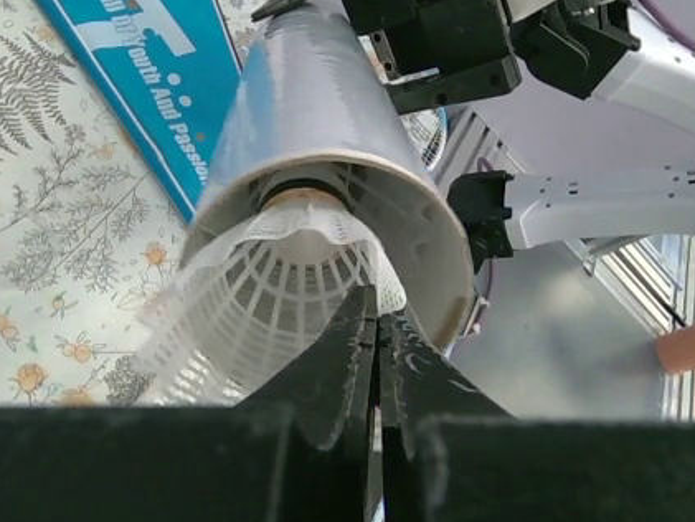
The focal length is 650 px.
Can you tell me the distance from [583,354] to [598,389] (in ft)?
0.161

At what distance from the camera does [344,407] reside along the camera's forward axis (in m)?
0.080

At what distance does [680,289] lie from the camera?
111.9cm

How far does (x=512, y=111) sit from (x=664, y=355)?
0.448 m

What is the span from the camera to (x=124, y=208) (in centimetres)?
56.0

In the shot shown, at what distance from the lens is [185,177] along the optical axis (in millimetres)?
583

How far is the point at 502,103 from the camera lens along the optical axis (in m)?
0.915

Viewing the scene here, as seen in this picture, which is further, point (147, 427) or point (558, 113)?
point (558, 113)

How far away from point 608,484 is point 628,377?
983 mm

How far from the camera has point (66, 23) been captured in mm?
574

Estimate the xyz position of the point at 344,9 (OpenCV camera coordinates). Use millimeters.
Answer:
(-2, -161, 402)

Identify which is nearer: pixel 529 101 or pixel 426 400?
pixel 426 400

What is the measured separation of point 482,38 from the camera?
36.0 cm

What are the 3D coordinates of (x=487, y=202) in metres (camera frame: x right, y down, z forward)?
(0.138, -0.058, 0.627)

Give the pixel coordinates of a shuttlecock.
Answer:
[266,293]

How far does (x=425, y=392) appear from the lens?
85 mm

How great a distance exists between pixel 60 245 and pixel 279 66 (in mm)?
357

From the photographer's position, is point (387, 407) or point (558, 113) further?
point (558, 113)
